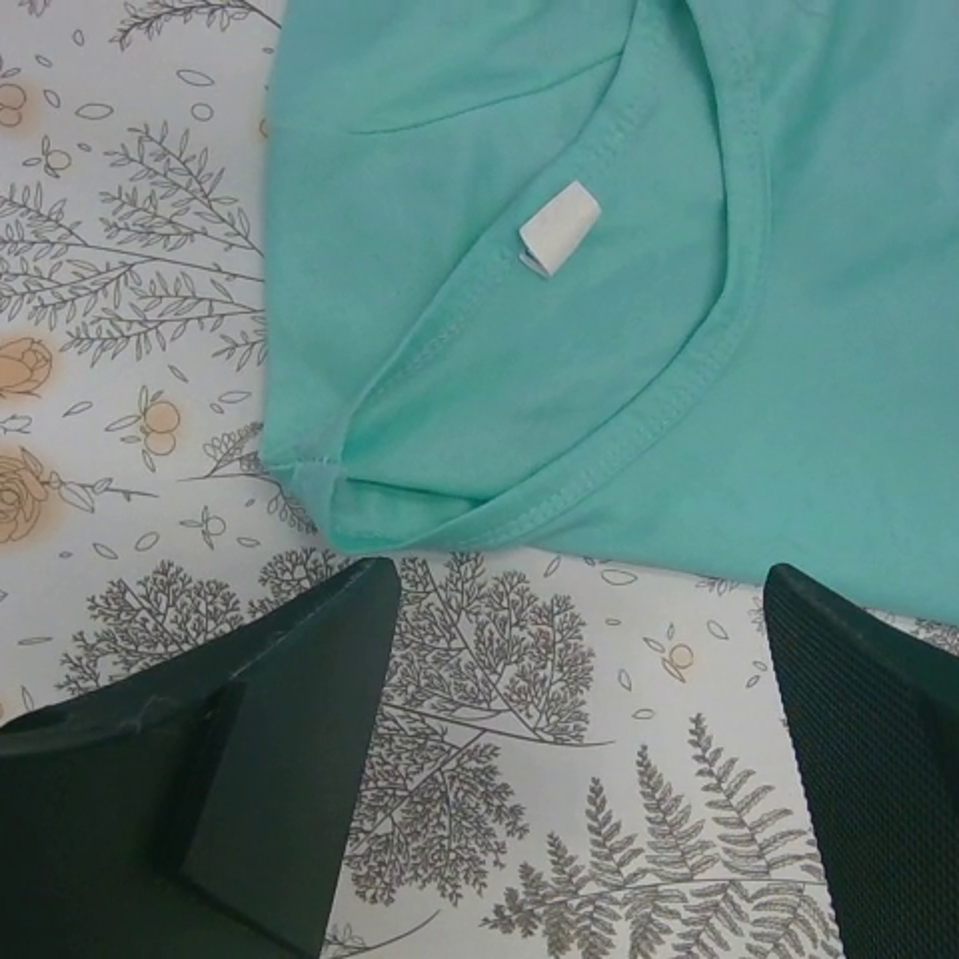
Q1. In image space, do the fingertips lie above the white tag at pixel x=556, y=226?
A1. no

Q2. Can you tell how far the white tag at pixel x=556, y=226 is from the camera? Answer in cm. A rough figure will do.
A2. approx. 25 centimetres

